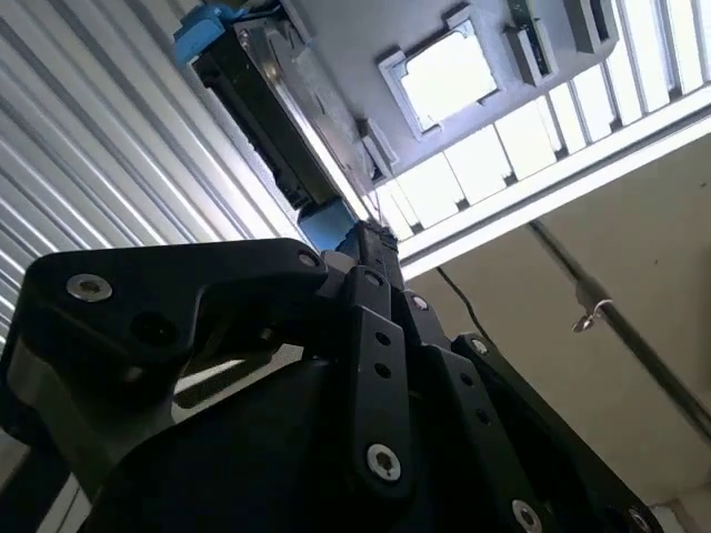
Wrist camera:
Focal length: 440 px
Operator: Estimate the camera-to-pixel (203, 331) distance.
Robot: approx. 8.8 cm
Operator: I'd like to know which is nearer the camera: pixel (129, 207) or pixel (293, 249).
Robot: pixel (293, 249)
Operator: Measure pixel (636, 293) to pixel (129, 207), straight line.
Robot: approx. 144.0 cm
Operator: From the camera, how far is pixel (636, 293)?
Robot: approx. 133.3 cm
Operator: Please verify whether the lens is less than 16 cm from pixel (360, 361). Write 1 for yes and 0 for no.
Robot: 1
